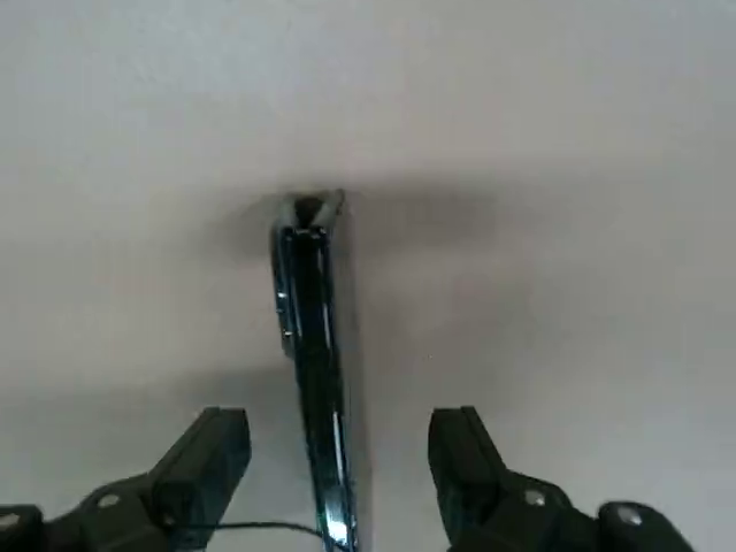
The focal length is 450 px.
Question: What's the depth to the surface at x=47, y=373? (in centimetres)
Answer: The distance from the camera to the surface at x=47, y=373 is 19.6cm.

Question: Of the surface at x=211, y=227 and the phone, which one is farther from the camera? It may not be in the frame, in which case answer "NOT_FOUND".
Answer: Comparing the phone with the surface at x=211, y=227, the object at greater depth is the surface at x=211, y=227.

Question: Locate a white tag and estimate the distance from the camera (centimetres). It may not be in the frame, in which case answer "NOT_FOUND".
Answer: NOT_FOUND

